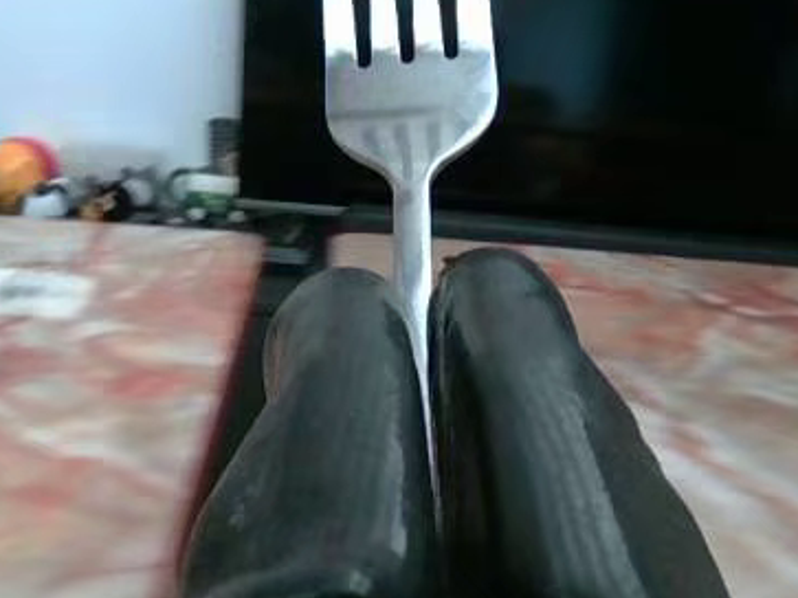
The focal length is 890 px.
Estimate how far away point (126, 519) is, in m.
0.39
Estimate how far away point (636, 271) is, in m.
0.81
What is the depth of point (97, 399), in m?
0.50
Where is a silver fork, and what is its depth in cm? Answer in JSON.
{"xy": [401, 117], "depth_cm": 11.4}
